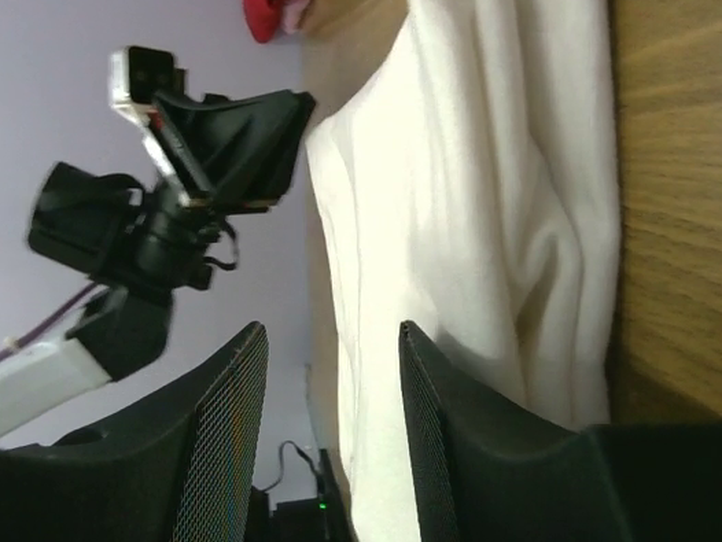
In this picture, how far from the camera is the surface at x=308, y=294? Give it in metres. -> Roughly 0.804 meters.
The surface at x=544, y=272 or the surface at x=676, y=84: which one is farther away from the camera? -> the surface at x=544, y=272
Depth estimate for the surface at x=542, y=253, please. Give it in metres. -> It's about 0.121 meters away.
